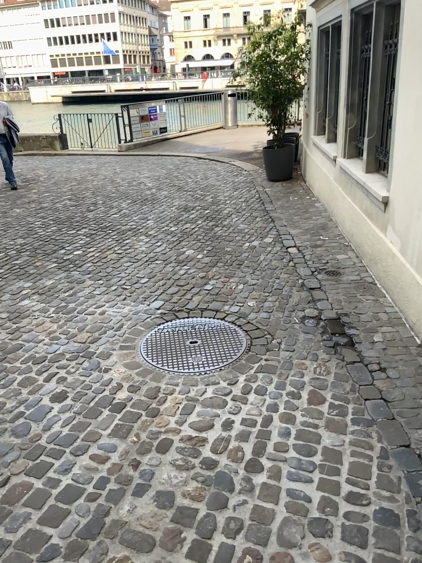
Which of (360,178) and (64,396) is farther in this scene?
(360,178)

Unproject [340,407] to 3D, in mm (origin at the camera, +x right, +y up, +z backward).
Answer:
(662, -666, -2365)

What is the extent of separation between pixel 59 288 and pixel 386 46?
3.54m

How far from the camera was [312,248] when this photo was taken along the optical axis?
4.67 meters

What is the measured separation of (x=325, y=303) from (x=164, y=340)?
1.26m

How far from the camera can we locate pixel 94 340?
3082 millimetres

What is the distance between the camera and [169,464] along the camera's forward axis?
79.7 inches

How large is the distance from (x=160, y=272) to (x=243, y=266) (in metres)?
0.76

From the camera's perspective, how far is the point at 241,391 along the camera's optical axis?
8.27 feet

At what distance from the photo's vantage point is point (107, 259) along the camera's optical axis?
4543mm

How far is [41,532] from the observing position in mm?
1723

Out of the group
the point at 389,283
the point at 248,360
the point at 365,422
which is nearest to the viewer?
the point at 365,422

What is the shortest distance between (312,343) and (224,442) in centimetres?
106

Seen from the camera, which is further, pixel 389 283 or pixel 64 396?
pixel 389 283

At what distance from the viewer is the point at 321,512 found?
1.78 m

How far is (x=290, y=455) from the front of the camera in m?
2.06

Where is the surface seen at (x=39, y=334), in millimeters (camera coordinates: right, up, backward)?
(-1174, -406, -3215)

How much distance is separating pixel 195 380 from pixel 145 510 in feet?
2.99

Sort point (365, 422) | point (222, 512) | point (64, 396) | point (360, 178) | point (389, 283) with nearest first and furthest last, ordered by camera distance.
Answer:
point (222, 512), point (365, 422), point (64, 396), point (389, 283), point (360, 178)

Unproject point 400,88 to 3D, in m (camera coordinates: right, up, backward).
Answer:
(1.28, 1.27, -3.16)

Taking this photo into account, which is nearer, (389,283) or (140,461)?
(140,461)

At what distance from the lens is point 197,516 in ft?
5.78

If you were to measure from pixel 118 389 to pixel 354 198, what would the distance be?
303cm
